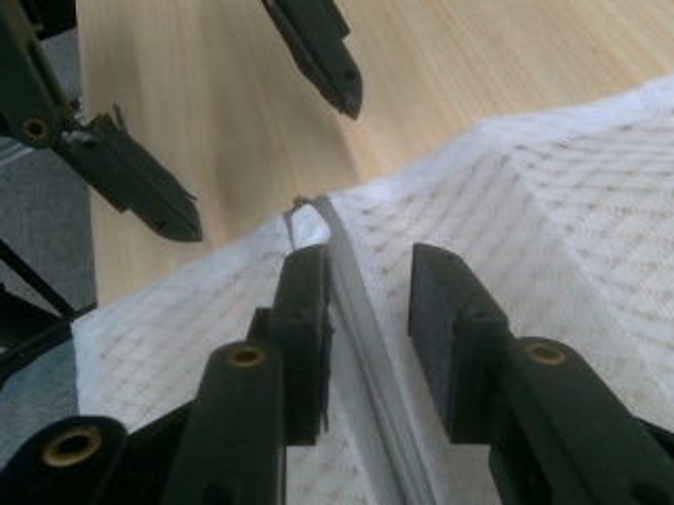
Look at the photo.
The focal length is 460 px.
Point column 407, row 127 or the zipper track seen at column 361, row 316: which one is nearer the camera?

The zipper track seen at column 361, row 316.

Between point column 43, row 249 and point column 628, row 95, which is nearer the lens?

Point column 628, row 95.

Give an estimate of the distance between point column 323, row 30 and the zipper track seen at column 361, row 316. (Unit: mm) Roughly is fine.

78 mm.

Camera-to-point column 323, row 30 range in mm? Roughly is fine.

118 mm.

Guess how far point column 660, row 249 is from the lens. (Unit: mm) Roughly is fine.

120 mm.

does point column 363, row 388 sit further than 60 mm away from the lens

Yes.

